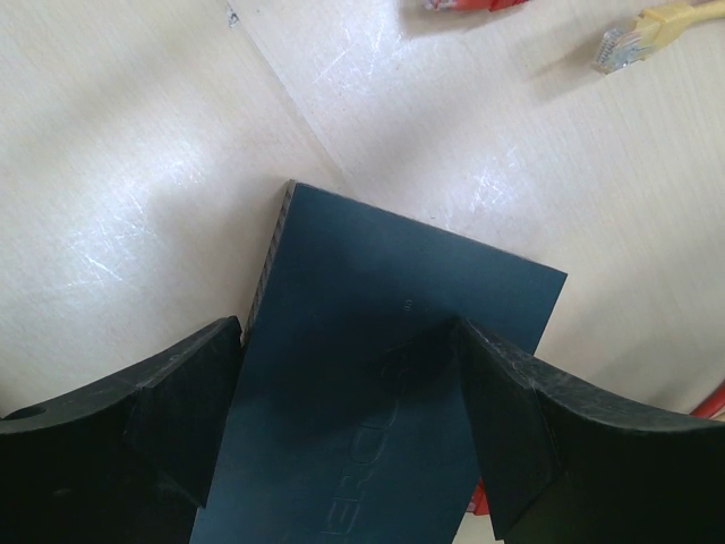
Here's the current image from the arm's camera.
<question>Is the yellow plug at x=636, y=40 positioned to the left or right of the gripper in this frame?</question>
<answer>right</answer>
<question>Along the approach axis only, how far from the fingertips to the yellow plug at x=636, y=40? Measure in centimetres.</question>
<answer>7.2</answer>
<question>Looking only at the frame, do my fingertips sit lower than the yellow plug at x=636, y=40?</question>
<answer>yes</answer>
